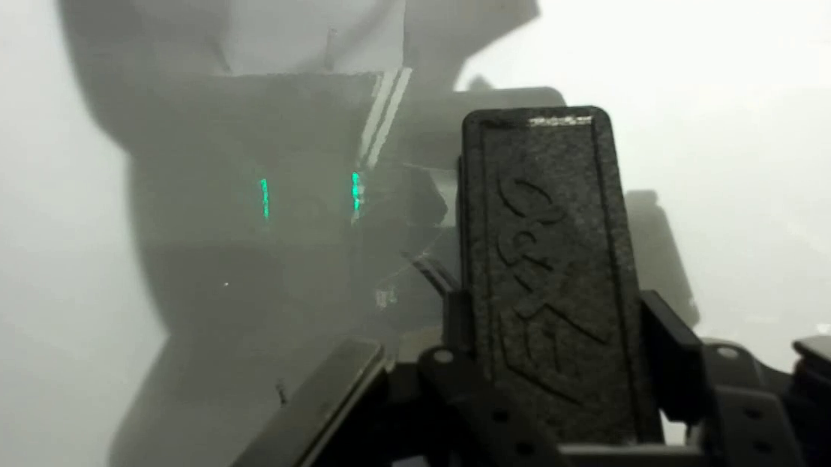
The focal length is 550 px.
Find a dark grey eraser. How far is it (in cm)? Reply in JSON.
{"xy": [545, 240], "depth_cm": 16.8}
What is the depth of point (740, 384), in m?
0.111
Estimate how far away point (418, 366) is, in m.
0.120
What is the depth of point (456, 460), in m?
0.103
